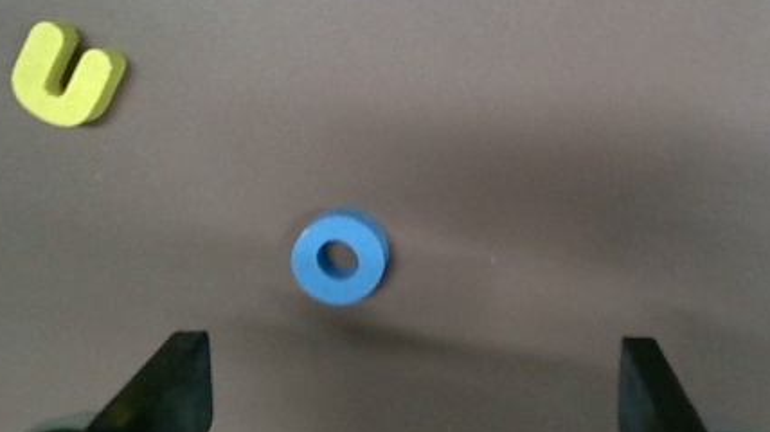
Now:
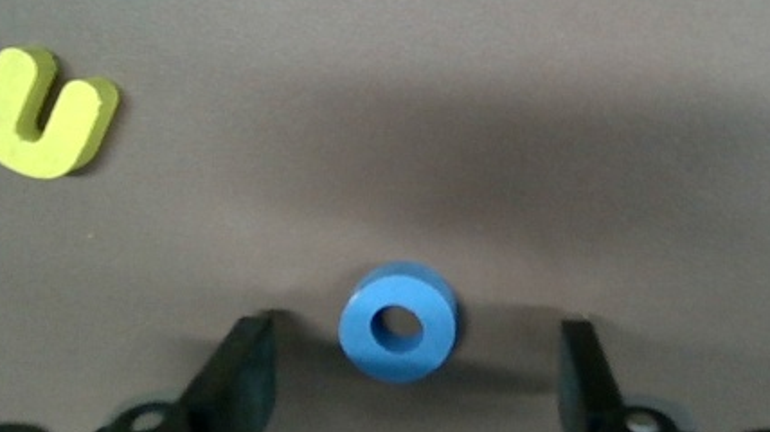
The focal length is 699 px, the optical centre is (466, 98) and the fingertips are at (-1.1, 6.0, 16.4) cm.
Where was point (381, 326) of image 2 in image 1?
[325, 256]
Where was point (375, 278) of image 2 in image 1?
[323, 217]
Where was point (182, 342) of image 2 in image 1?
[167, 265]
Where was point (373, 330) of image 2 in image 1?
[318, 259]
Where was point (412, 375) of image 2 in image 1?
[347, 299]
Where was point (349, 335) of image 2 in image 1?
[299, 261]
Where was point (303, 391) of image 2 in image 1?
[261, 308]
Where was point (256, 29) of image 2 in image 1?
[238, 16]
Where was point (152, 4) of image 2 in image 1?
out of view
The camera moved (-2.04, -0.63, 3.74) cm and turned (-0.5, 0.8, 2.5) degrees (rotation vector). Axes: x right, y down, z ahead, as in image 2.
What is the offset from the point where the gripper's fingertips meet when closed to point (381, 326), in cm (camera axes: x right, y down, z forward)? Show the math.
Match in image 1: (325, 256)
Lens distortion: small
With the camera's turn undone = (325, 256) rotated by (0.5, -0.8, -2.5) degrees = (322, 256)
Disparity in y = 256 − 326 = -70 px
Pixels from centre = 256 − 98 = 158 px
Depth = (focal length × move down − pixels from centre × move ahead) / disparity = (699 × (-0.63) − 158 × 3.74) / (-70) = (-440.37 − 590.92) / (-70) = -1031.29 / (-70) = 14.7 cm
Right of the camera = (x − centre x) × depth / focal length = (381 − 466) × 14.7 / 699 = -1.8 cm
Down from the camera = (y − centre y) × depth / focal length = (326 − 98) × 14.7 / 699 = 4.8 cm
From the fingertips = (right, down, depth) − fingertips = (-1.8, 4.8, 14.7) − (-1.1, 6.0, 16.4) = (-0.7, -1.2, -1.7) cm
Between the fingers? maybe
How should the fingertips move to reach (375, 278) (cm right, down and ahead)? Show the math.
Match in image 1: (323, 217)
Lens distortion: small
With the camera's turn undone = (323, 217) rotated by (0.5, -0.8, -2.5) degrees = (318, 217)
Disparity in y = 217 − 278 = -61 px
Pixels from centre = 217 − 98 = 119 px
Depth = (focal length × move down − pixels from centre × move ahead) / disparity = (699 × (-0.63) − 119 × 3.74) / (-61) = (-440.37 − 445.06) / (-61) = -885.43 / (-61) = 14.5 cm
Right of the camera = (x − centre x) × depth / focal length = (375 − 466) × 14.5 / 699 = -1.9 cm
Down from the camera = (y − centre y) × depth / focal length = (278 − 98) × 14.5 / 699 = 3.7 cm
From the fingertips = (right, down, depth) − fingertips = (-1.9, 3.7, 14.5) − (-1.1, 6.0, 16.4) = (-0.8, -2.3, -1.9) cm
Between the fingers? no
